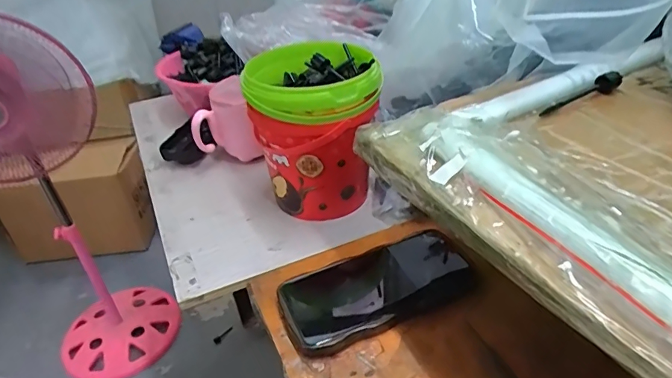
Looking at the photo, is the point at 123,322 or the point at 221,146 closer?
the point at 221,146

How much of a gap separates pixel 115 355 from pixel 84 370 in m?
0.09

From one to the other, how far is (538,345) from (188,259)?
0.32 m

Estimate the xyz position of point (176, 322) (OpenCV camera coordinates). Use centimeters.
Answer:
(-44.2, 37.1, 130.3)

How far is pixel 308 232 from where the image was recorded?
486mm

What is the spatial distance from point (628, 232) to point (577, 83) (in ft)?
0.61

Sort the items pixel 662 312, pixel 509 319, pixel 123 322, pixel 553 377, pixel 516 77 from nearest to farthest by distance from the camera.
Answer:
pixel 662 312, pixel 553 377, pixel 509 319, pixel 516 77, pixel 123 322

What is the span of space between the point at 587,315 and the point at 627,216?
0.255ft

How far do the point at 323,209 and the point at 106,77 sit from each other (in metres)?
1.49

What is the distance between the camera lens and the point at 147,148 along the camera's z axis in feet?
2.12

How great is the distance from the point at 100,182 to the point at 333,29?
1150 mm

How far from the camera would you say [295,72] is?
499 mm

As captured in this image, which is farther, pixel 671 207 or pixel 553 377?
pixel 553 377

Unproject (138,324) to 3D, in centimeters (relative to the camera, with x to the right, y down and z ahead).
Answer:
(-53.8, 36.9, 128.0)

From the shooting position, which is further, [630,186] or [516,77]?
[516,77]

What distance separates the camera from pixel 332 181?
0.47 metres

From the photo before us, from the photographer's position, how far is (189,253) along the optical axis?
0.47 meters

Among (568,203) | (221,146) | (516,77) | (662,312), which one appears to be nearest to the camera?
(662,312)

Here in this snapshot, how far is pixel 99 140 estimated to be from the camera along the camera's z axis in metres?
1.60

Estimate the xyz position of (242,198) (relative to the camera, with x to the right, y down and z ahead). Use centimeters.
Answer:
(-10.9, 1.1, 55.0)

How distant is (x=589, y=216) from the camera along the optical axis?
24.9 cm

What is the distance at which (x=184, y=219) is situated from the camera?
1.682ft

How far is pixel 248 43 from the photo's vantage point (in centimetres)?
53.7
